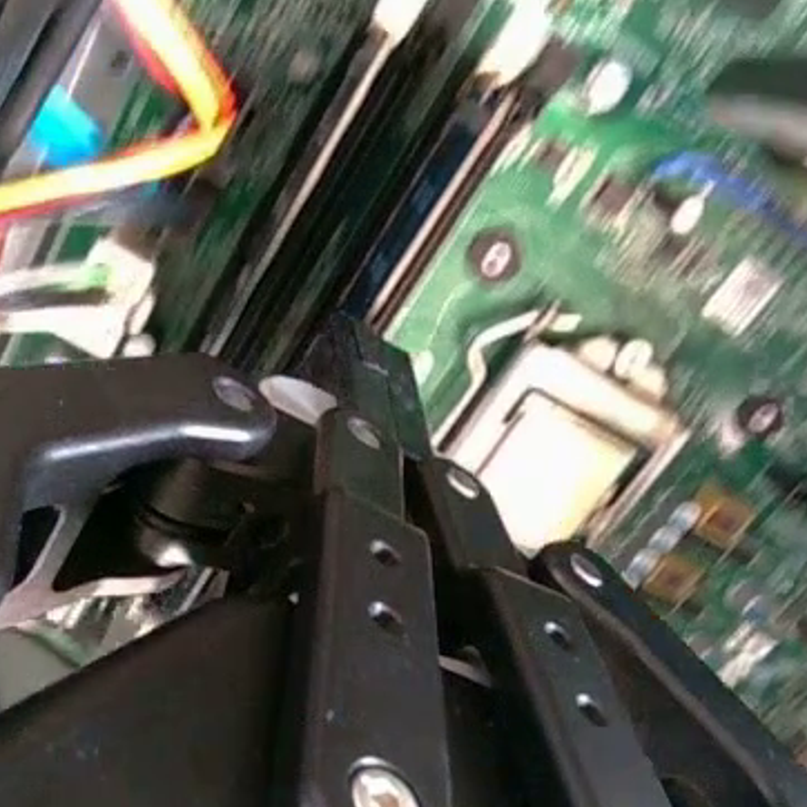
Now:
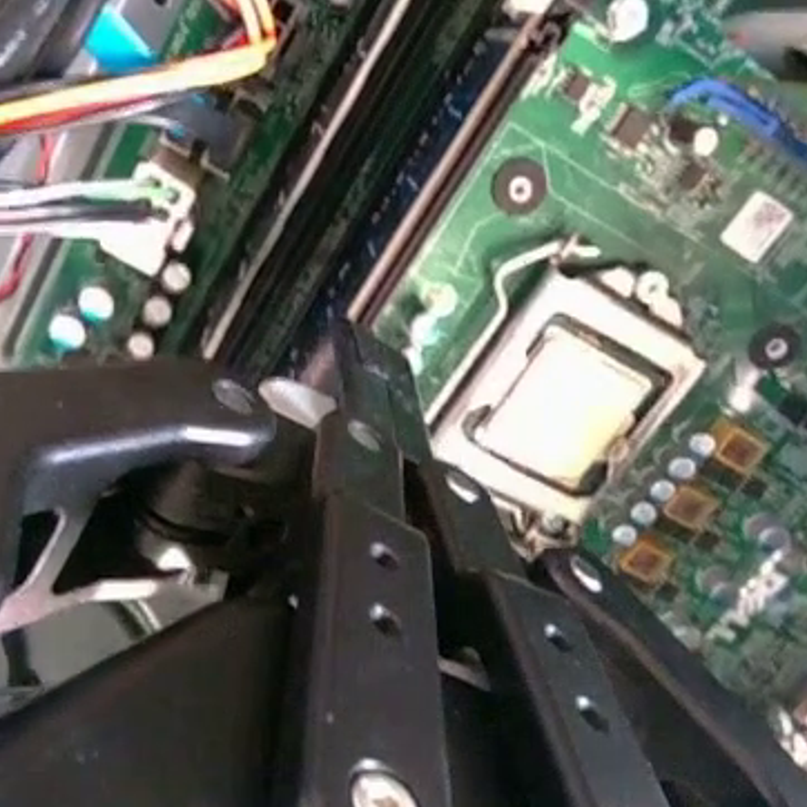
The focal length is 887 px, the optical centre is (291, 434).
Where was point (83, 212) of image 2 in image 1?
[32, 304]
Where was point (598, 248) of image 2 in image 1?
[579, 316]
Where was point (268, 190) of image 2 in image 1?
[231, 266]
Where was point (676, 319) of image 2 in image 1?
[658, 390]
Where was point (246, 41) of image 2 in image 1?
[197, 129]
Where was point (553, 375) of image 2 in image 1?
[531, 447]
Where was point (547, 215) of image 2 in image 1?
[524, 284]
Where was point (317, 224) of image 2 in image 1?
[285, 293]
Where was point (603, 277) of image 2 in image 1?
[582, 348]
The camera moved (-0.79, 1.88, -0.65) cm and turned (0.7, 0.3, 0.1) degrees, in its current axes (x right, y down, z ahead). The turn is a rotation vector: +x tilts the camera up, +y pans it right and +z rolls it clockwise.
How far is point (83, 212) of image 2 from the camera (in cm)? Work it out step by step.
Same point in image 1: (32, 304)
Lens distortion: small
Corrected for the turn = (32, 304) rotated by (-0.7, -0.3, -0.1) degrees = (27, 315)
Disparity in y = 315 − 212 = 103 px
Pixels from centre = 315 − 434 = -119 px
Depth = (focal length × move down − pixels from centre × move ahead) / disparity = (887 × 1.88 − (-119) × (-0.65)) / 103 = (1667.56 − 77.35) / 103 = 1590.21 / 103 = 15.4 cm
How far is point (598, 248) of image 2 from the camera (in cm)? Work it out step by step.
Same point in image 1: (579, 316)
Lens distortion: small
Corrected for the turn = (579, 316) rotated by (-0.7, -0.3, -0.1) degrees = (573, 327)
Disparity in y = 327 − 248 = 79 px
Pixels from centre = 327 − 434 = -107 px
Depth = (focal length × move down − pixels from centre × move ahead) / disparity = (887 × 1.88 − (-107) × (-0.65)) / 79 = (1667.56 − 69.55) / 79 = 1598.01 / 79 = 20.2 cm
